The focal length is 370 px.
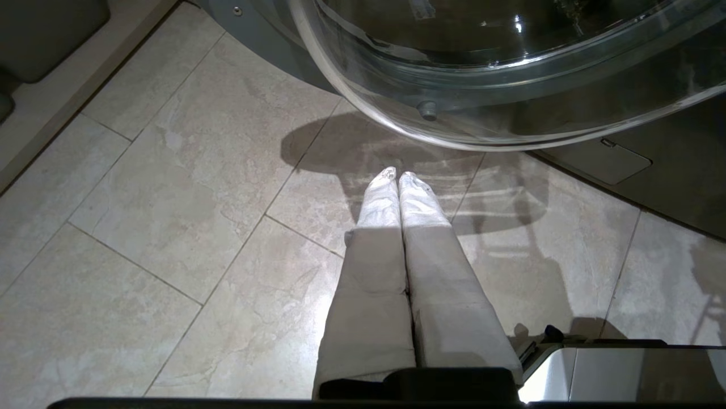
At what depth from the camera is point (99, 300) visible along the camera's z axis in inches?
27.34

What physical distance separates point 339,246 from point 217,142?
35.7 cm

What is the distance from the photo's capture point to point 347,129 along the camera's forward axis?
81.9 cm

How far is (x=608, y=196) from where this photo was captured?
77.6 centimetres

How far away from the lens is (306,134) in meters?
0.813

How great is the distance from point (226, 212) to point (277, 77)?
343 mm

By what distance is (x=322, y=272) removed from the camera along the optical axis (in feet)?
2.357

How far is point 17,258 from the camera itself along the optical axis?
71.9cm

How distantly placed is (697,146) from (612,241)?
240 millimetres

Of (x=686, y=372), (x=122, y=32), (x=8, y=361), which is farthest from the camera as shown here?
(x=122, y=32)

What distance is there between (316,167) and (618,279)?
25.53 inches

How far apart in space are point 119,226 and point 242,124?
12.87 inches

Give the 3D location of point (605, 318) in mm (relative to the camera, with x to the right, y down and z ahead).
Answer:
(460, 208, 697)

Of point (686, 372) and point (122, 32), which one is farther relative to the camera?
point (122, 32)

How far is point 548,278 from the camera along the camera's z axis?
720 millimetres

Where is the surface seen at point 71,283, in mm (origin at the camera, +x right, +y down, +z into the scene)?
(-568, 141, 705)

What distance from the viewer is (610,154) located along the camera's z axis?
67.2cm

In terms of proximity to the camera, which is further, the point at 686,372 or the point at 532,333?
the point at 532,333

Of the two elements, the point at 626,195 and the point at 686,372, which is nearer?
the point at 686,372

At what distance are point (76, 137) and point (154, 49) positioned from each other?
27.1 cm

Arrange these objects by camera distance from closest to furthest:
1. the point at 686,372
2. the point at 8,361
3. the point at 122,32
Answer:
the point at 686,372, the point at 8,361, the point at 122,32

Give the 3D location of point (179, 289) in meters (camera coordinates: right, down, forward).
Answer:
(-0.355, 0.153, 0.703)

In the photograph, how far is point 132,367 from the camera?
2.160 feet
